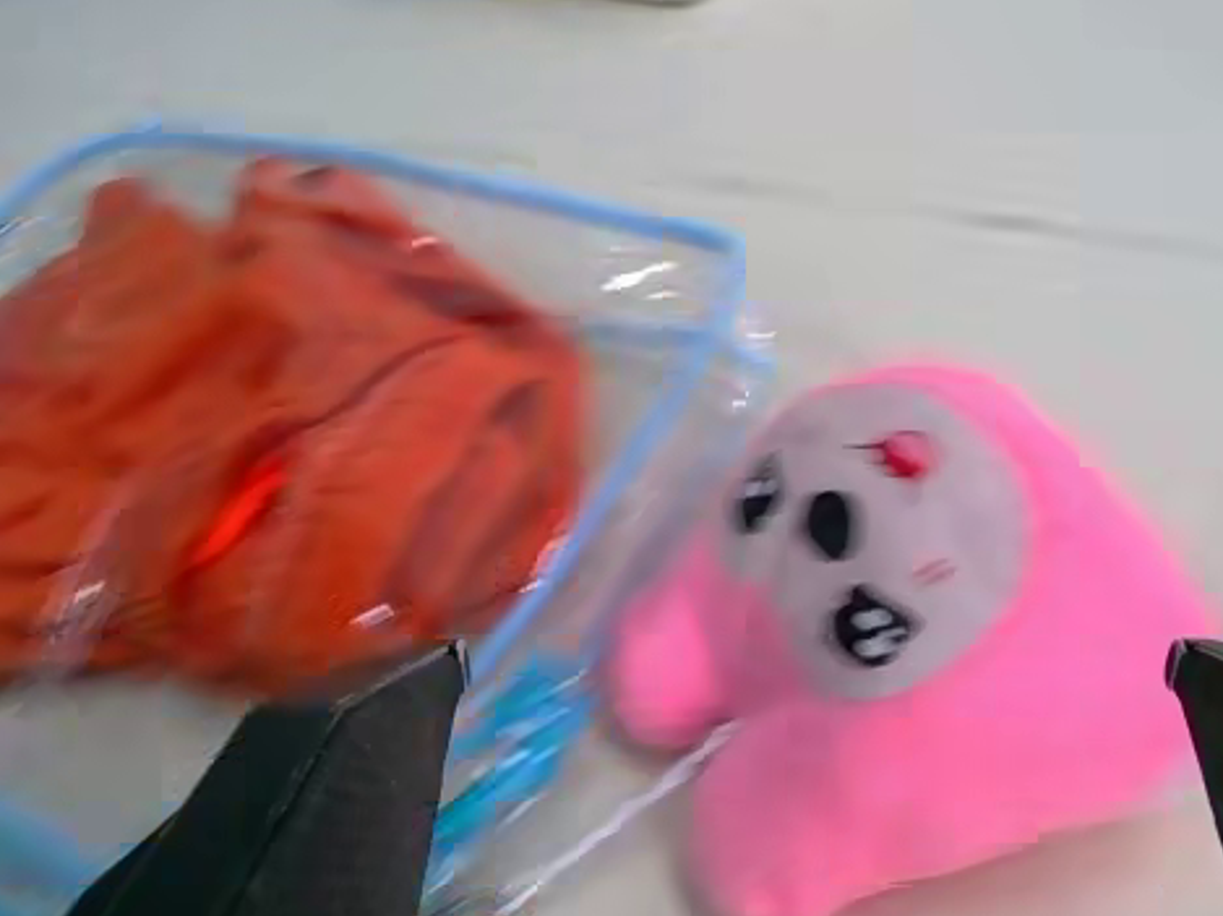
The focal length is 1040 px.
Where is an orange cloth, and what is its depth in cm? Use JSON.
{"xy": [262, 450], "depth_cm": 21.4}
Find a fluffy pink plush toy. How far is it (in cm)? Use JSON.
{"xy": [929, 611], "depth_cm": 15.4}
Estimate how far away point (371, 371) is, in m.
0.23
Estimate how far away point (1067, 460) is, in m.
0.17
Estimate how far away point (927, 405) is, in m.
0.17
